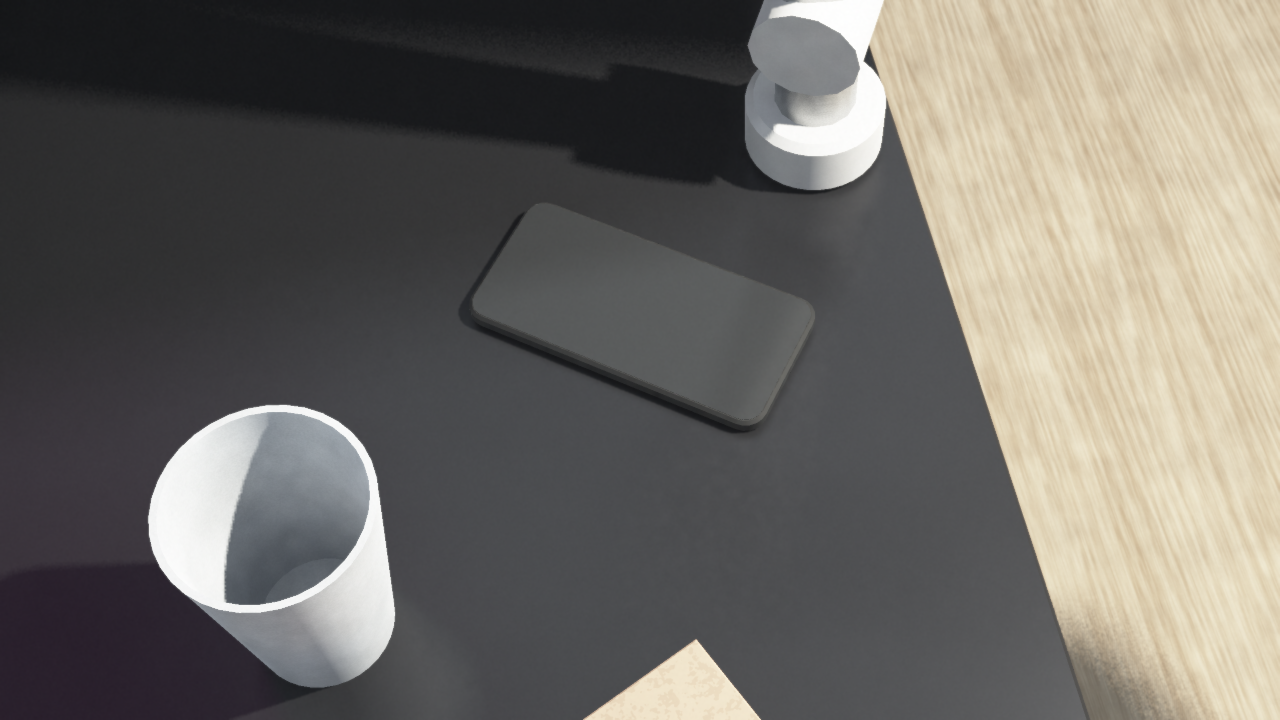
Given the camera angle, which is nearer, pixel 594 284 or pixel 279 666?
pixel 279 666

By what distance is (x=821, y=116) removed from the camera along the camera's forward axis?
2.704ft

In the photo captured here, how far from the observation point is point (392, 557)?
76.4cm

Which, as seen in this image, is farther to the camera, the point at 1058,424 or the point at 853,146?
the point at 1058,424

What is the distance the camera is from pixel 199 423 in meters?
0.804

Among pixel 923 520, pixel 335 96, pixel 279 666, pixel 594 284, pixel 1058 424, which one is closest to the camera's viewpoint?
pixel 279 666

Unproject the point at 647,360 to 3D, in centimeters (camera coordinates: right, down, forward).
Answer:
(0.3, 0.0, 80.0)

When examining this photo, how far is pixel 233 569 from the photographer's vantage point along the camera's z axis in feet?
2.368

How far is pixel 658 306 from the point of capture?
0.815 m

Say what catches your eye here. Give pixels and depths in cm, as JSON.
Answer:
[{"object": "cup", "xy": [279, 539], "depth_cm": 74.0}]

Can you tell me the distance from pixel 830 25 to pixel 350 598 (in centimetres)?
31.9

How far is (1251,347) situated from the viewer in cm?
163.2

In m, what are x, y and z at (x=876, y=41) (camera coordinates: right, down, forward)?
(0.251, -0.338, 1.846)

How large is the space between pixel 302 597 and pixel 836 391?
27.7 centimetres

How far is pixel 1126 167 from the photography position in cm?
174.5

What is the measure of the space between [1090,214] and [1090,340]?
147mm

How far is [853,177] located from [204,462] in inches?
13.69

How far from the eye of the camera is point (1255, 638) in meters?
1.485
